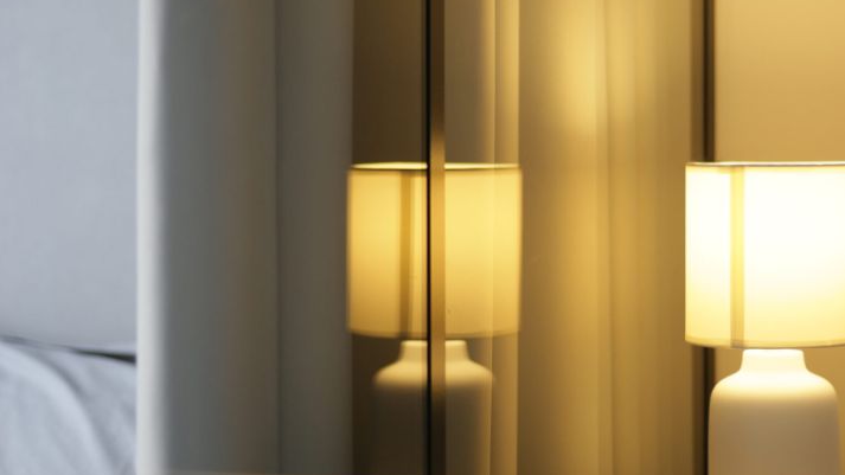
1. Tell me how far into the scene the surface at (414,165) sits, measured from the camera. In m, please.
Around 1.823 m
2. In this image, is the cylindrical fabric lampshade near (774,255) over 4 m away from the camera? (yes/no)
No
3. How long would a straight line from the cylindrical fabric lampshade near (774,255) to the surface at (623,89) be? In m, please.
Around 0.238 m
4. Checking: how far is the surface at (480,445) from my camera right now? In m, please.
Around 1.931 m
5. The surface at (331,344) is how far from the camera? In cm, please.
Around 174.1 cm
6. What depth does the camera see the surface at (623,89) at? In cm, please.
Around 225.8 cm
